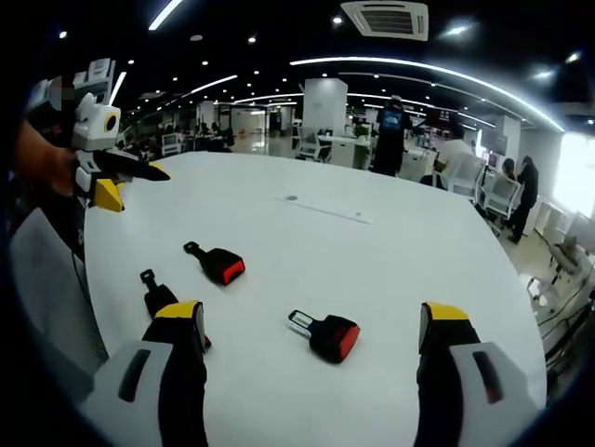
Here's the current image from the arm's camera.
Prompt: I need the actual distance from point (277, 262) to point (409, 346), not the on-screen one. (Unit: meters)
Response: Straight line: 0.273 m.

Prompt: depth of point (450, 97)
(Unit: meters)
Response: 3.380 m from the camera.

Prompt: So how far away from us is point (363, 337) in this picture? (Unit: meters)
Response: Around 0.225 m.

